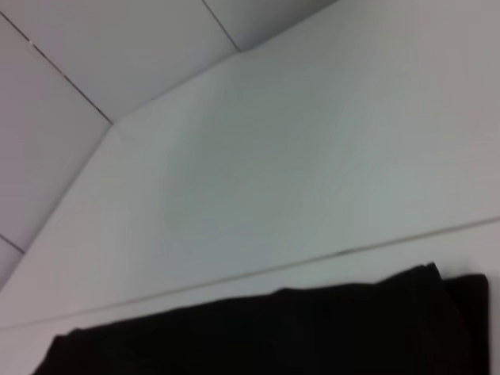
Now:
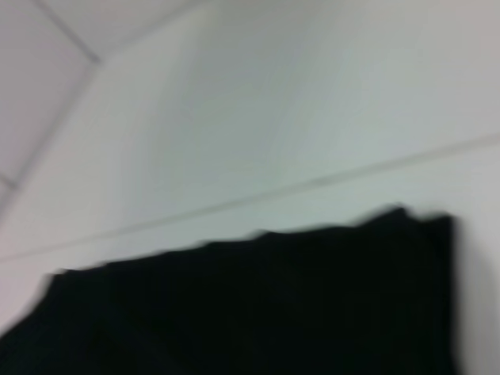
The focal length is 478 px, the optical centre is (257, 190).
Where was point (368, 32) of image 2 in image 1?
[400, 96]
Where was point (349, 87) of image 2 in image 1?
[383, 155]
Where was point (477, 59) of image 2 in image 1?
out of view
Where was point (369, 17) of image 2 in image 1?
[399, 80]
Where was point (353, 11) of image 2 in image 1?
[381, 74]
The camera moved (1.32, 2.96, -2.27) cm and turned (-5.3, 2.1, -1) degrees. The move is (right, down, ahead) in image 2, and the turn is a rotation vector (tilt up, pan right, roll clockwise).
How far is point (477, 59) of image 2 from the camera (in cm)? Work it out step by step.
Same point in image 1: out of view, so can't triangulate
Depth ≈ 41.7 cm
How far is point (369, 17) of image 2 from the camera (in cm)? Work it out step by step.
Same point in image 1: (399, 80)
Lens distortion: small
Corrected for the turn = (399, 80) rotated by (5.3, -2.1, 1) degrees = (386, 36)
Parallax in y = 36 − 17 = 19 px
Pixels from centre = 36 − 190 = -154 px
Depth = (focal length × move down − pixels from centre × move ahead) / parallax = (478 × 2.96 − (-154) × (-2.27)) / 19 = (1414.88 − 349.58) / 19 = 1065.3 / 19 = 56.1 cm
